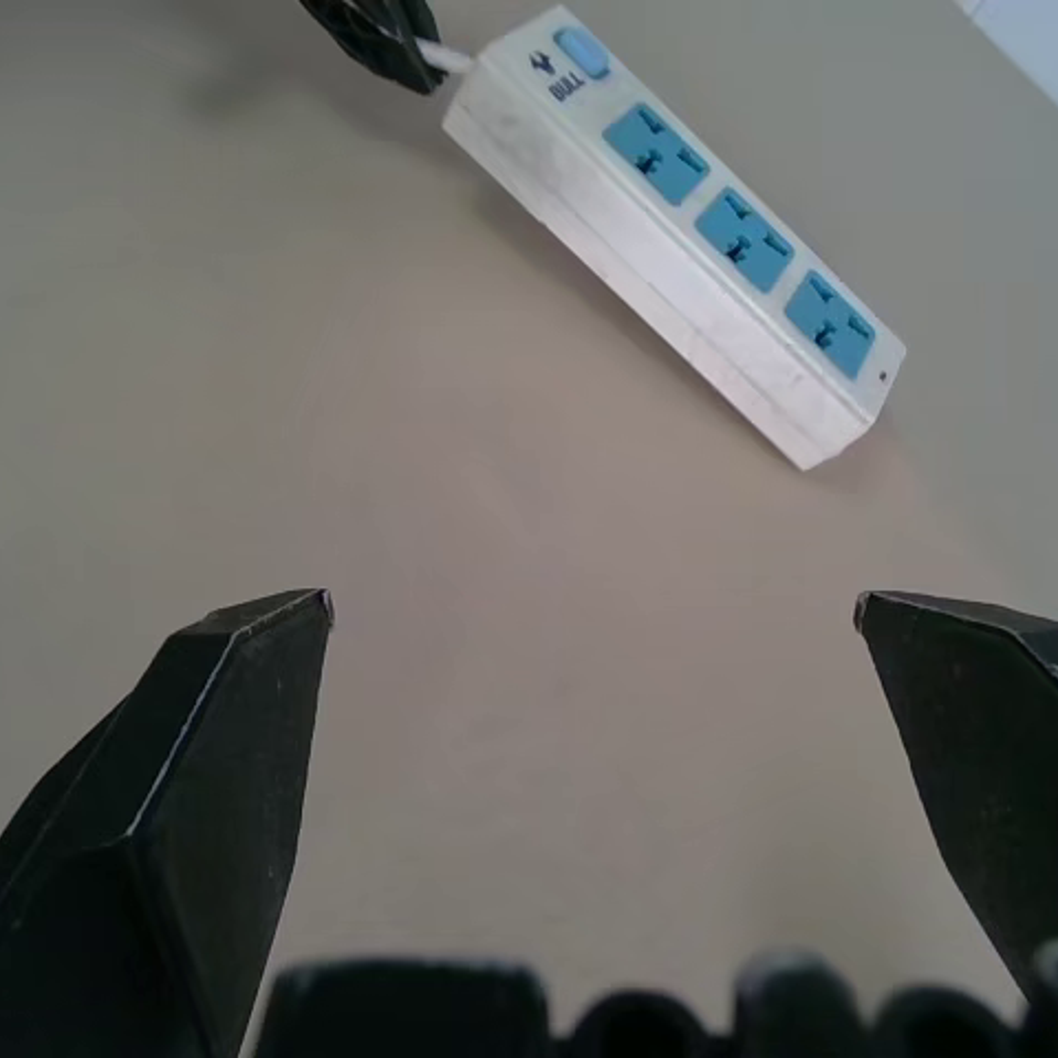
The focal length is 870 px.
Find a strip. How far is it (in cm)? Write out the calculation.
Location: (684, 230)
Edges: (484, 48), (870, 423)
Span in the image = sqrt((870 - 484)^2 + (423 - 48)^2) = 538 px
True span: about 17.9 cm
Distance from the camera = focal length * true span / span in the image = 870 * 17.9 / 538 = 28.9 cm
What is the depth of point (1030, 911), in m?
0.073
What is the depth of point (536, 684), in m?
0.243
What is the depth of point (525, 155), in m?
0.293
